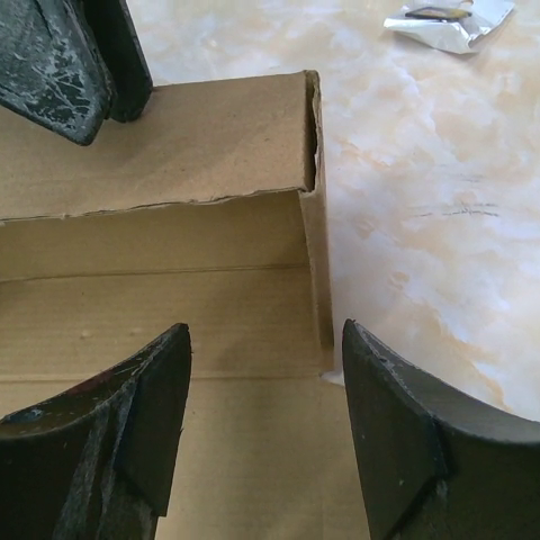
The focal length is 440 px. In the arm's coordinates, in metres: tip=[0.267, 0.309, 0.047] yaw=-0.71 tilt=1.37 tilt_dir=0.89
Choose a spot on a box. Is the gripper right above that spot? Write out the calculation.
Box: pixel (65, 253)
Where the gripper would land: (278, 362)
Gap right in the image ≈ -0.089 m
Gap up in the image ≈ 0.044 m
Image right, in the arm's axes = (cos(yaw), sin(yaw)) = (cos(-0.71), sin(-0.71)) = (0.758, -0.652)
Image up, in the arm's axes = (-sin(yaw), cos(yaw)) = (0.652, 0.758)
Move = gap right * image right + gap up * image up = -0.089 * (0.758, -0.652) + 0.044 * (0.652, 0.758) = (-0.039, 0.091) m
Target = tip + move = (0.267, 0.309) + (-0.039, 0.091) = (0.228, 0.400) m
Distance to move = sqrt((-0.039)^2 + 0.091^2) = 0.099 m
Lined up (within 0.02 m)? 0.099 >= 0.02, so no
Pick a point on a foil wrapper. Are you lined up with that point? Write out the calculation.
Foil wrapper: pixel (452, 36)
Where the gripper would land: (278, 362)
Gap right in the image ≈ 0.093 m
Gap up in the image ≈ 0.165 m
Image right, in the arm's axes = (cos(yaw), sin(yaw)) = (cos(-0.71), sin(-0.71)) = (0.758, -0.652)
Image up, in the arm's axes = (-sin(yaw), cos(yaw)) = (0.652, 0.758)
Move = gap right * image right + gap up * image up = 0.093 * (0.758, -0.652) + 0.165 * (0.652, 0.758) = (0.178, 0.064) m
Target = tip + move = (0.267, 0.309) + (0.178, 0.064) = (0.445, 0.373) m
Distance to move = sqrt(0.178^2 + 0.064^2) = 0.189 m
Lined up (within 0.02 m)? 0.189 >= 0.02, so no
